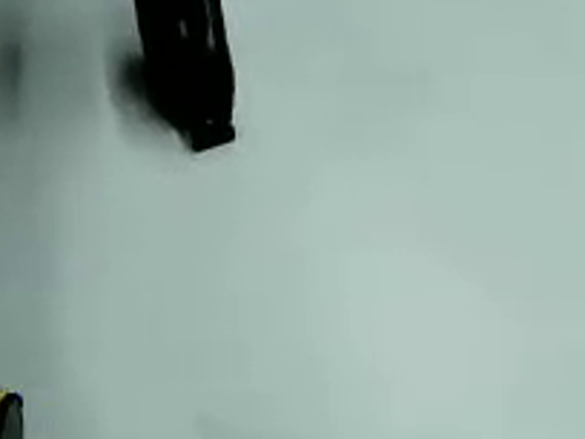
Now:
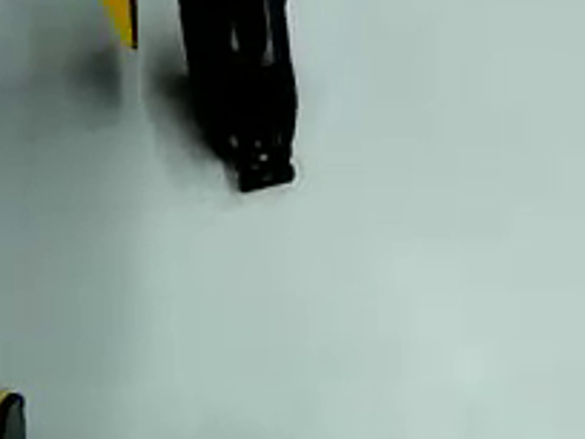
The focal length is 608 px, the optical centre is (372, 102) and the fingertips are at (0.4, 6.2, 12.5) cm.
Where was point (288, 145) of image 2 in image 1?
[233, 115]
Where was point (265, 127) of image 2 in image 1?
[210, 108]
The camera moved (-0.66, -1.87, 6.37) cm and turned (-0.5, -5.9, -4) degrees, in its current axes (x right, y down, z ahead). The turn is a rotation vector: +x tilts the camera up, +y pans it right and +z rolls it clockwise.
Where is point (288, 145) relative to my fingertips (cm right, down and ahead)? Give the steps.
Same point in image 1: (233, 115)
Lens distortion: small
With the camera's turn undone = (233, 115) rotated by (0.5, 5.9, 4) degrees = (297, 102)
Disparity in y = 102 − 145 = -43 px
Pixels from centre = 102 − 102 = 0 px
Depth = (focal length × move down − pixels from centre × move ahead) / disparity = (608 × (-1.87) − 0 × 6.37) / (-43) = (-1136.96 − 0) / (-43) = -1136.96 / (-43) = 26.4 cm
Right of the camera = (x − centre x) × depth / focal length = (288 − 372) × 26.4 / 608 = -3.6 cm
Down from the camera = (y − centre y) × depth / focal length = (145 − 102) × 26.4 / 608 = 1.9 cm
Offset = (right, down, depth) − fingertips = (-3.6, 1.9, 26.4) − (0.4, 6.2, 12.5) = (-4.0, -4.3, 13.9) cm
Between the fingers? no
